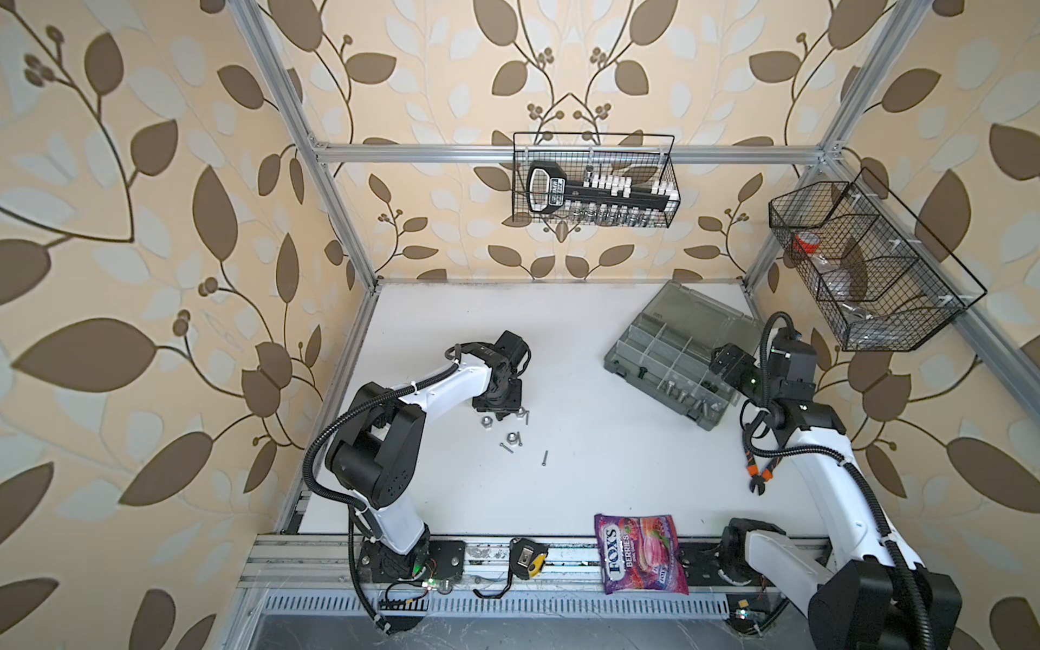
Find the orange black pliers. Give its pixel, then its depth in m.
(759, 479), 0.844 m
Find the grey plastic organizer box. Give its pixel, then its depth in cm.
(676, 338), 106.5 cm
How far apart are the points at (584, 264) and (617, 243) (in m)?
0.119
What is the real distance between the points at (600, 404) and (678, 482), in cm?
24.7
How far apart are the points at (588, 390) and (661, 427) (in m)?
0.191
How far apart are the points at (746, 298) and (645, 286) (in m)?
0.294
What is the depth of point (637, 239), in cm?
114.9
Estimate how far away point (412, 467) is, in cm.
50.1
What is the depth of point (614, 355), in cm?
105.1
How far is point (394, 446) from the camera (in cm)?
46.9
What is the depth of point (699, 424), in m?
0.926
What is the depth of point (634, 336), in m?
1.072
